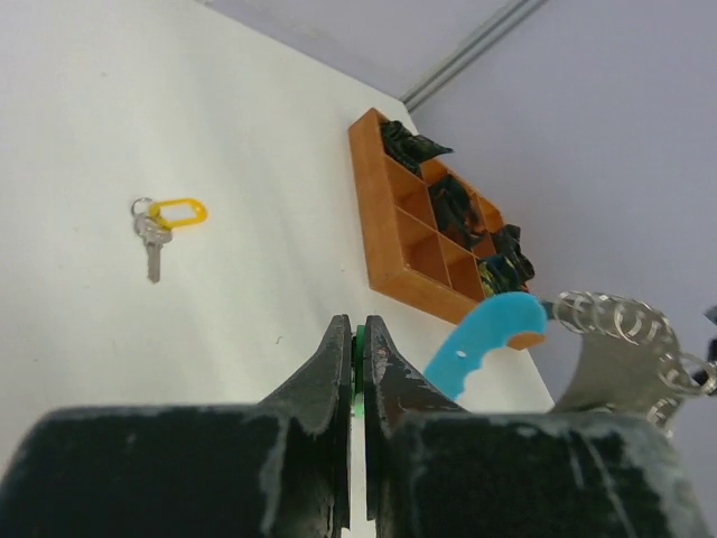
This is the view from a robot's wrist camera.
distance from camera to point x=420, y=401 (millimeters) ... 78
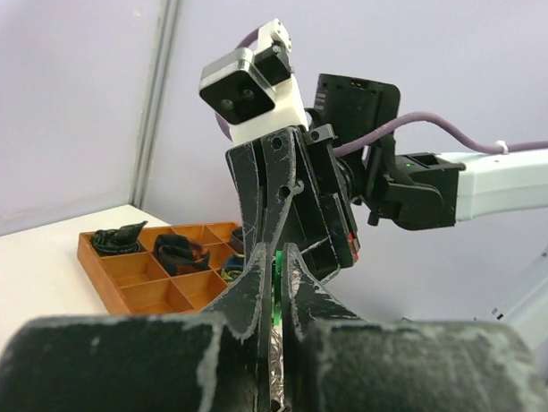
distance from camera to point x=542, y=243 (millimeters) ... 621
